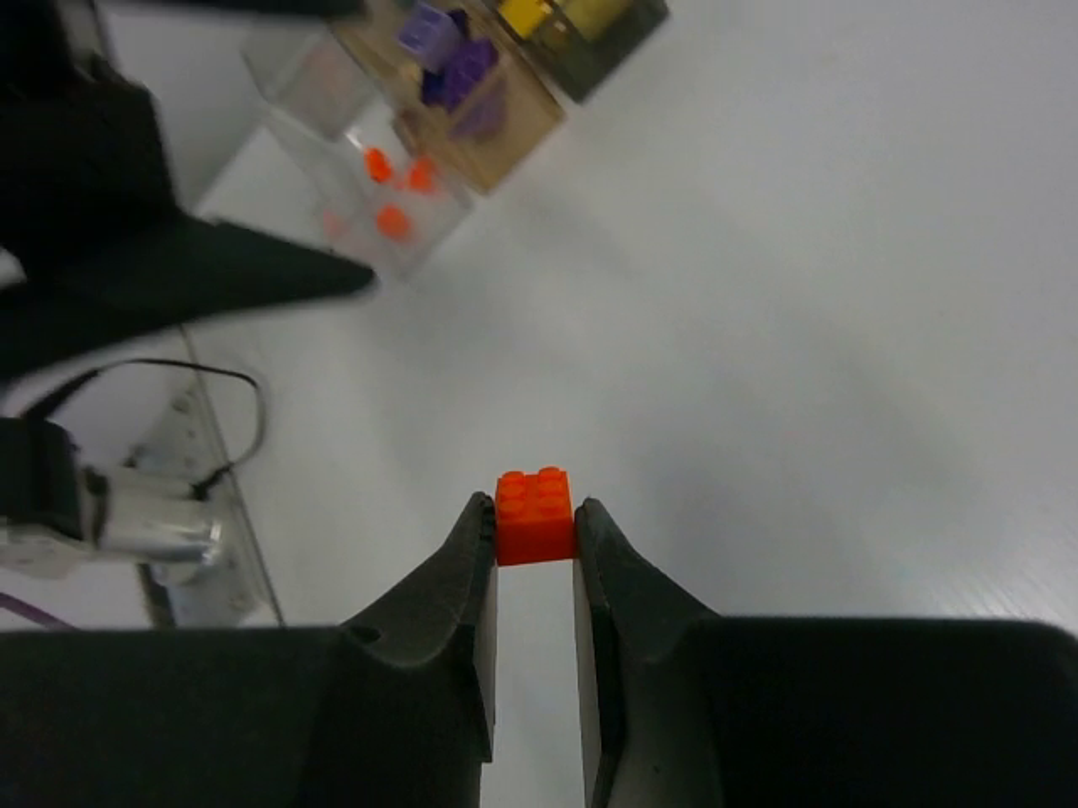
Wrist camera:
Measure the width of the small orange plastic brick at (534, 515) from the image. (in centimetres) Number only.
1.5

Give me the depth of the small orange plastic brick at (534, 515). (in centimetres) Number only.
12.6

